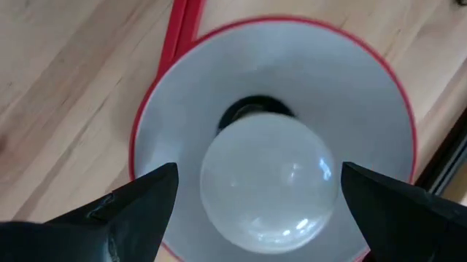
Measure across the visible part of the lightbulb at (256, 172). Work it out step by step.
True size ≈ 6.3 cm
Endpoints: (218, 134), (318, 234)
Size in pixels = √((318 - 218)² + (234 - 134)²) = 141 px
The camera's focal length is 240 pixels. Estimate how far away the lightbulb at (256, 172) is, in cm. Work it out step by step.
Distance = focal length · true size / size in pixels = 240 · 6.3 / 141 = 10.7 cm
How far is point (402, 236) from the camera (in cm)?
7.1
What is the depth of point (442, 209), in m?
0.062
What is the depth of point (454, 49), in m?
0.304
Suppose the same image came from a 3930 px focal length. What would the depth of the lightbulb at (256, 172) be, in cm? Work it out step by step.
Distance = focal length · true size / size in pixels = 3930 · 6.3 / 141 = 175.6 cm
